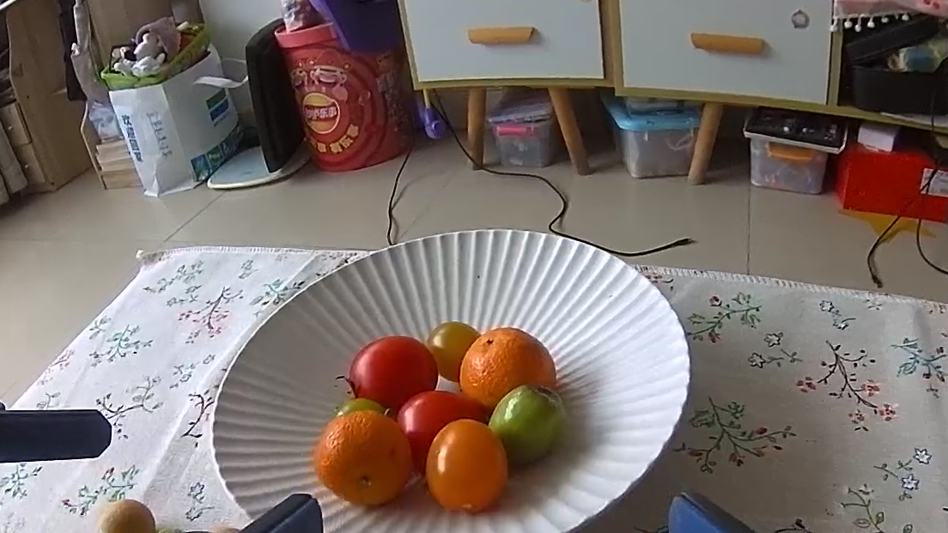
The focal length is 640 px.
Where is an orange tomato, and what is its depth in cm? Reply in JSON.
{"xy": [464, 469], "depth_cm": 22.1}
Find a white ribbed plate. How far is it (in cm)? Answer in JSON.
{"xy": [612, 334], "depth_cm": 28.6}
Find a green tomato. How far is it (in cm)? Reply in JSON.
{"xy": [526, 420], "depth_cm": 23.7}
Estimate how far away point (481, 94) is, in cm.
114.5
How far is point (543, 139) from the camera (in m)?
1.180
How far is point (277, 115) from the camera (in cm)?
127.8
